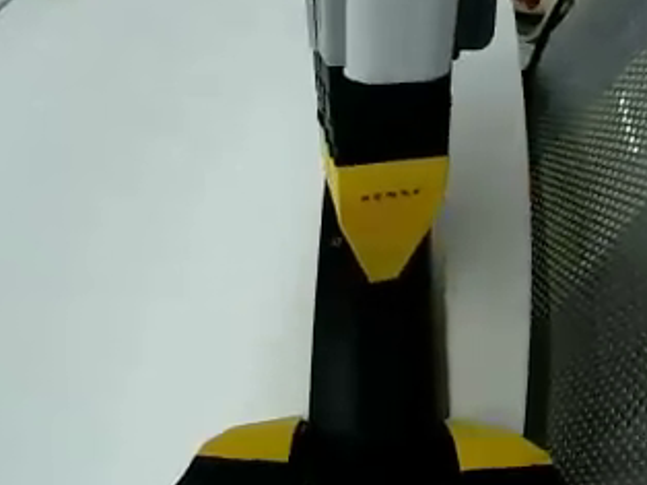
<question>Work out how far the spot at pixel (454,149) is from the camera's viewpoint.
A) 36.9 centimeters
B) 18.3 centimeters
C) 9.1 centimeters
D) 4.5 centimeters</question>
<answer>B</answer>
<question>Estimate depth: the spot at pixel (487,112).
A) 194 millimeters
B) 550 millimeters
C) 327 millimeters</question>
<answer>A</answer>
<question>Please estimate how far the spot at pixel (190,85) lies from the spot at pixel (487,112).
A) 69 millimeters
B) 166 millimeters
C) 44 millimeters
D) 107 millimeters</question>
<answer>B</answer>
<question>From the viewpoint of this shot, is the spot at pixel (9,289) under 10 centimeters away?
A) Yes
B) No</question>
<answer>B</answer>
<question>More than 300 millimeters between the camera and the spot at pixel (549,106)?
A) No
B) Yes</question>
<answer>A</answer>
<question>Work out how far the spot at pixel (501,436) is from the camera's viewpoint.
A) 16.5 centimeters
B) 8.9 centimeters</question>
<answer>B</answer>
